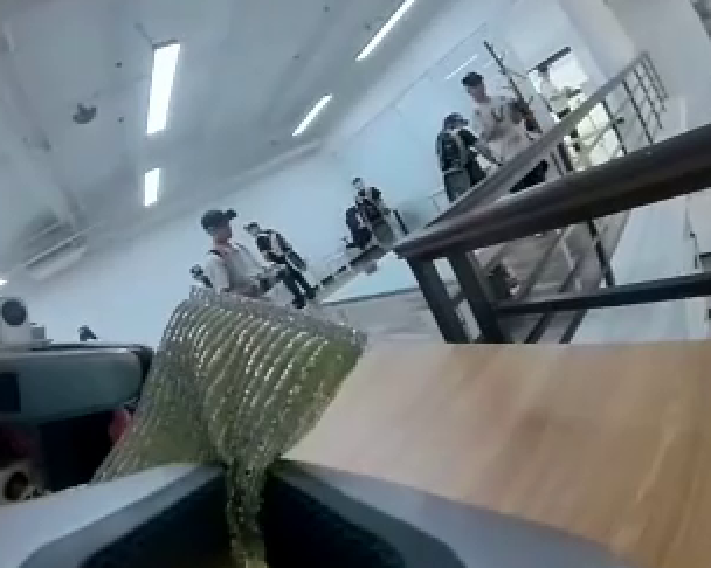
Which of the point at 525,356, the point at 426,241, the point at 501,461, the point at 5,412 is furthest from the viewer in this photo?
the point at 426,241

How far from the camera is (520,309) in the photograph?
0.861 m

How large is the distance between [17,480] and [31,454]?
0.064 ft

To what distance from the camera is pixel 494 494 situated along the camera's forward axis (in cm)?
43.9

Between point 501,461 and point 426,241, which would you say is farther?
point 426,241

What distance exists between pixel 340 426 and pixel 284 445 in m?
0.698

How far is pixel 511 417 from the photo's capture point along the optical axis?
568mm

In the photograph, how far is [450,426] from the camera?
613 millimetres

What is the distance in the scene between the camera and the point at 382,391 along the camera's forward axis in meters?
0.821

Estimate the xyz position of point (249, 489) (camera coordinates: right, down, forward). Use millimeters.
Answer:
(-29, 64, 95)

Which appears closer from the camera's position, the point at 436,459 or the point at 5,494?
the point at 5,494

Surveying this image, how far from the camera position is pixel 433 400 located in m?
0.708

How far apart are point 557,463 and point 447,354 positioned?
0.431 m

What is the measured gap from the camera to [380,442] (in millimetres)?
645

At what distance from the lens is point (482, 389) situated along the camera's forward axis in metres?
0.673

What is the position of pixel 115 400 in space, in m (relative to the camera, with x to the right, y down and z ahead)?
(-0.098, 0.050, 0.119)

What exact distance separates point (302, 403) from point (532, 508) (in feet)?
1.452

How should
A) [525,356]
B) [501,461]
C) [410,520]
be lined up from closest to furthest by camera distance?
1. [410,520]
2. [501,461]
3. [525,356]

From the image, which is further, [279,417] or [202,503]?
[279,417]

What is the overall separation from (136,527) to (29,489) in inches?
6.11

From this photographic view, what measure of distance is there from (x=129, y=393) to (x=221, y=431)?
0.055 meters

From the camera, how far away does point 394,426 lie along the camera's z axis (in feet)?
2.223

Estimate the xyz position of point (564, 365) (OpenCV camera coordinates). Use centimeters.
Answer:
(38.1, 14.1, 62.1)
